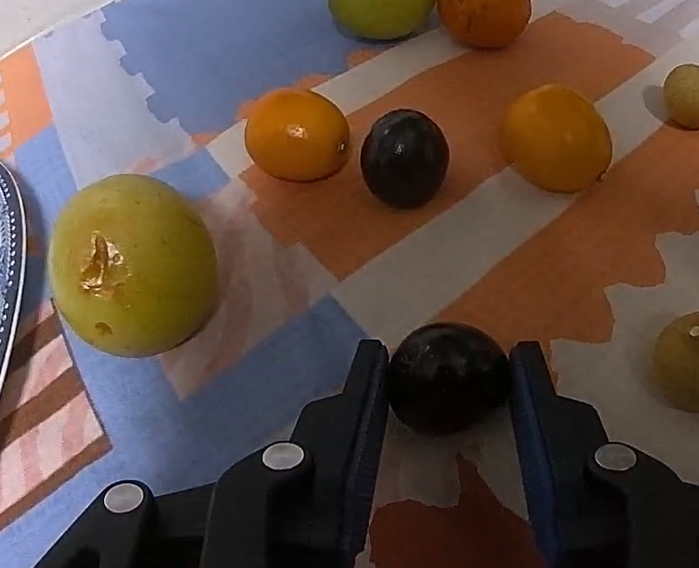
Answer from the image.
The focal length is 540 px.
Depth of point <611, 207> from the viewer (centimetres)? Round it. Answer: 16 cm.
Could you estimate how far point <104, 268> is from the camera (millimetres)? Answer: 117 mm.
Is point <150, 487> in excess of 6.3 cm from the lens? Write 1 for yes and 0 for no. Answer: 1
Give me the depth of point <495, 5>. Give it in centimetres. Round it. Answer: 19 cm.
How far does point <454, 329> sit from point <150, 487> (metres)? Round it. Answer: 0.09 m.
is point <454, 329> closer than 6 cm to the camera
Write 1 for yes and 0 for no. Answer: 0
